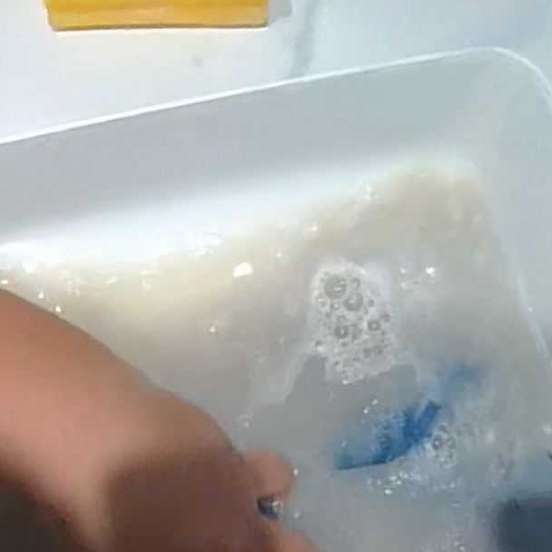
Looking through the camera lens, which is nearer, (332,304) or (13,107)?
(13,107)

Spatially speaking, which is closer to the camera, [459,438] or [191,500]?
[191,500]

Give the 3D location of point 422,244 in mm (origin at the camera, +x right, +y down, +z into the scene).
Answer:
(78, -16, 391)

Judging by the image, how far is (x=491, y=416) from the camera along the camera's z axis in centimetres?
36.0

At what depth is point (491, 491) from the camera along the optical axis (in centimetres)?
34.0

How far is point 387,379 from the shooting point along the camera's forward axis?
362 millimetres

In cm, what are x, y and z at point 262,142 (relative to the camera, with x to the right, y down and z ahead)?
(-0.7, -6.7, 36.1)

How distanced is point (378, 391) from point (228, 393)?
0.076 metres

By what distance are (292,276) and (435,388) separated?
0.303 feet

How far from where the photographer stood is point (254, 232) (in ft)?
1.245

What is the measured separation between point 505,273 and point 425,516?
0.138 metres

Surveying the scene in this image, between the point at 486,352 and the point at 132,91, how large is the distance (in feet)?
0.726

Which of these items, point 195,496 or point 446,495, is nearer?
point 195,496

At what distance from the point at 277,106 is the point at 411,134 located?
79mm

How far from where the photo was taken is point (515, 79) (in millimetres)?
362

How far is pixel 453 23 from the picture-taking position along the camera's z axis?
0.372 m

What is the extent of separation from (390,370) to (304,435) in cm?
5.7

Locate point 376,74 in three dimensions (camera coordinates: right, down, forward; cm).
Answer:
(4.8, -9.9, 35.9)

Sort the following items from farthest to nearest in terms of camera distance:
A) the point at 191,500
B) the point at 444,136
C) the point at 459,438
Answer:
the point at 444,136, the point at 459,438, the point at 191,500

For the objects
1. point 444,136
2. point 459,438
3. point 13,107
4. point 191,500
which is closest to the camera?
point 191,500

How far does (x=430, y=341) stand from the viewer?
37.3 cm

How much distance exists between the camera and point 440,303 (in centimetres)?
38.3

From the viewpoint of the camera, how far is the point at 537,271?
1.249 feet
